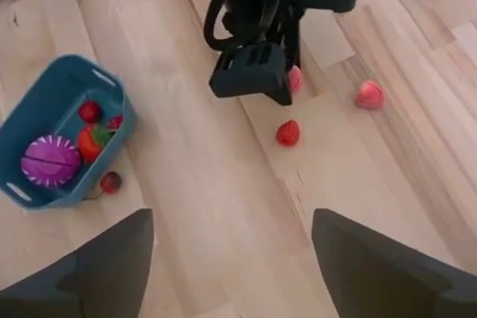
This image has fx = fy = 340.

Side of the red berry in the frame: left.
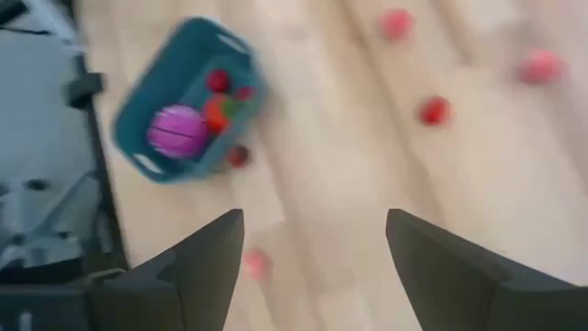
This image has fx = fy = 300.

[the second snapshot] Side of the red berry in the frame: right.
